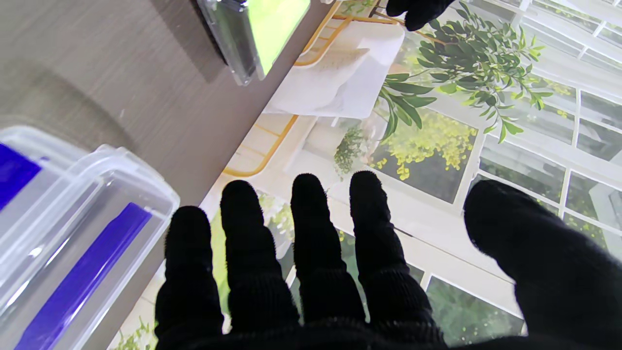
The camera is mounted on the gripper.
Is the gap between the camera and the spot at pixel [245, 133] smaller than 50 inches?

Yes.

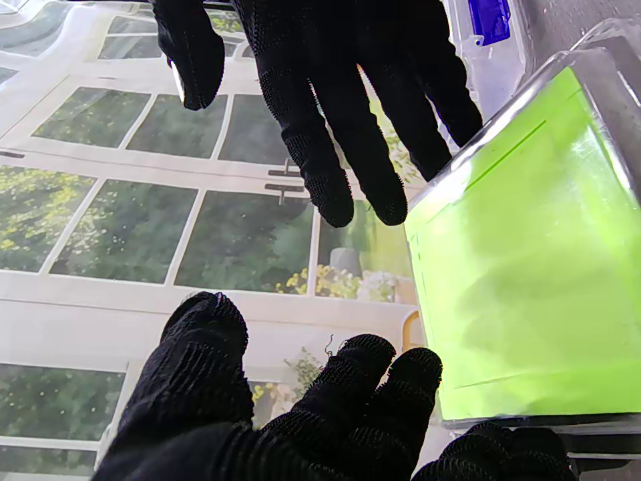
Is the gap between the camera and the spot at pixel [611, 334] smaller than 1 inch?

No.

